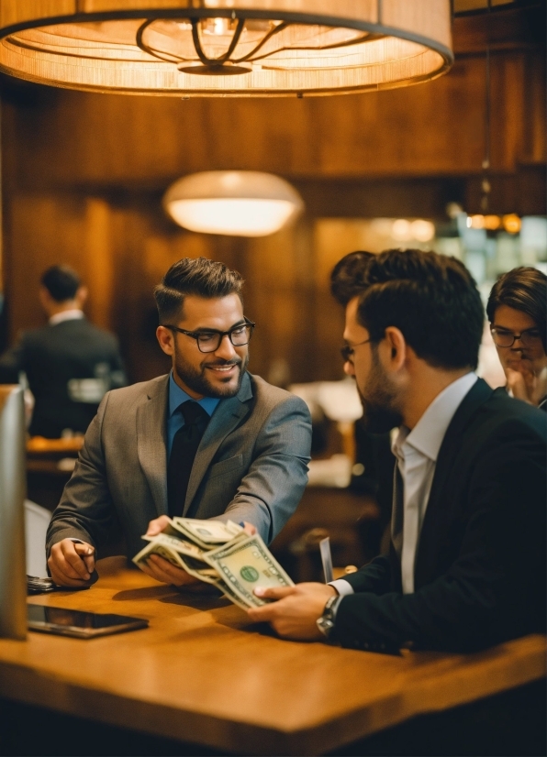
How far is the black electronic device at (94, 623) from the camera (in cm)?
211.7
